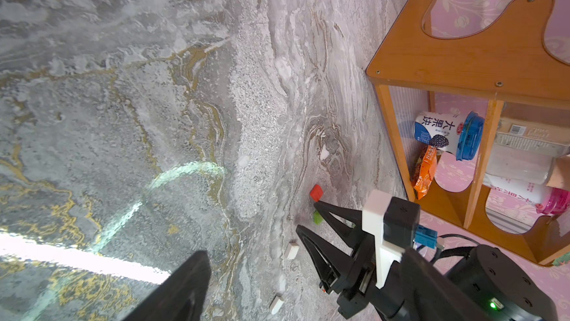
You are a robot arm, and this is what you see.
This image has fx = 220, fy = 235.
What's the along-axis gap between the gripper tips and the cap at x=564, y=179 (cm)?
20.0
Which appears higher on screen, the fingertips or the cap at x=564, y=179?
the cap at x=564, y=179
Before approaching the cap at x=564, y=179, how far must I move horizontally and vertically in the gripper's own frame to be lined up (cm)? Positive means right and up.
38.4, -11.5
